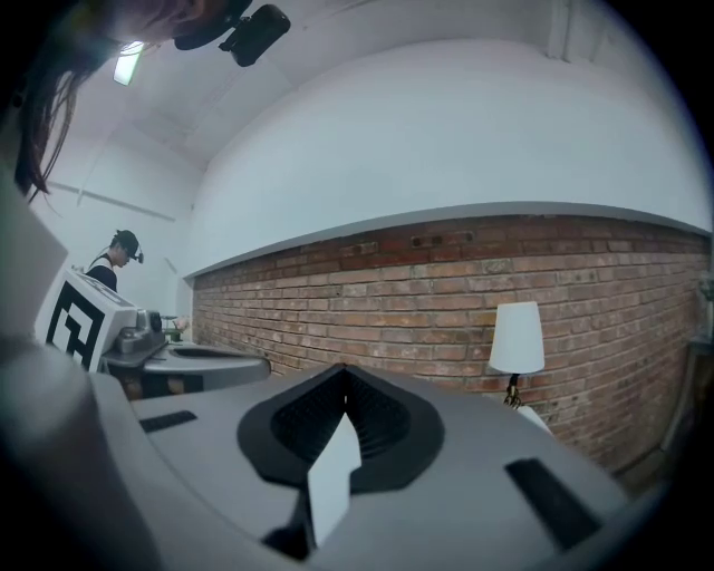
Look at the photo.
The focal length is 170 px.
[request] Estimate the distance between the camera and the surface at <437, 273>. In cm, please. No need to be exact.
[reply] around 56 cm
[request] Estimate the distance between the camera and the surface at <447, 346>. In cm, please. No need to be exact.
[reply] around 52 cm
[request] Estimate the distance between the camera and the surface at <345, 276>. In cm, please. No need to be exact.
[reply] around 72 cm
[request] Estimate the distance between the camera and the surface at <299, 388>. In cm, please. No need to be exact.
[reply] around 8 cm
[request] Estimate the distance between the camera and the surface at <283, 136>. In cm, please. No need to be exact.
[reply] around 84 cm
[request] Estimate the distance between the camera and the surface at <311, 218>. In cm, please. No need to be exact.
[reply] around 64 cm
[request] Between the surface at <299, 388> and the surface at <447, 346>, how far is it? In cm, please. No need to be exact.
[reply] around 59 cm
[request] Distance of the surface at <297, 368> from the lens? In cm, please. No need to be exact.
[reply] around 77 cm
